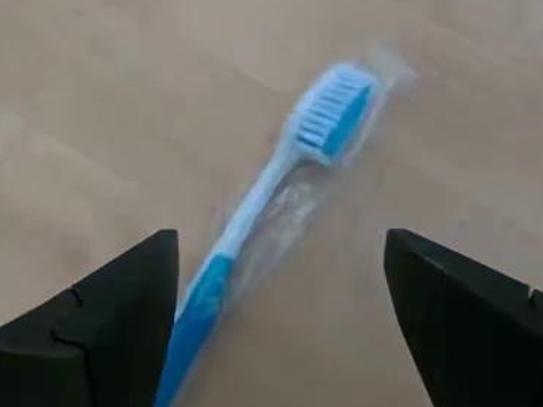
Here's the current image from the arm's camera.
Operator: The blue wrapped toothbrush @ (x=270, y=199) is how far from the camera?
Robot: 5.3 inches
